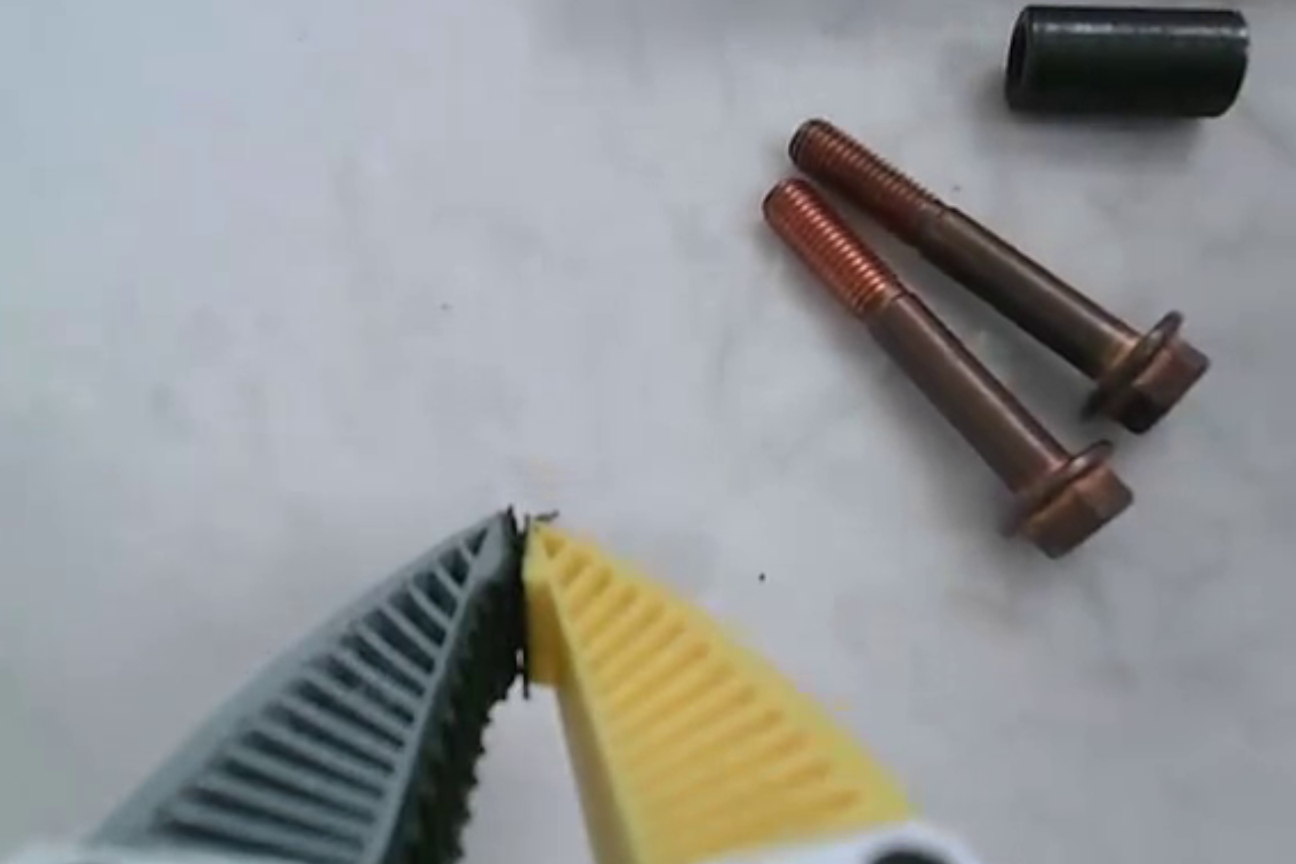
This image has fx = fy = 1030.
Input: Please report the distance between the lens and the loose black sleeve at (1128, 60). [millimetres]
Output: 175 mm
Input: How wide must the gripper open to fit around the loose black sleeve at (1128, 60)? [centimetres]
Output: 1.8 cm
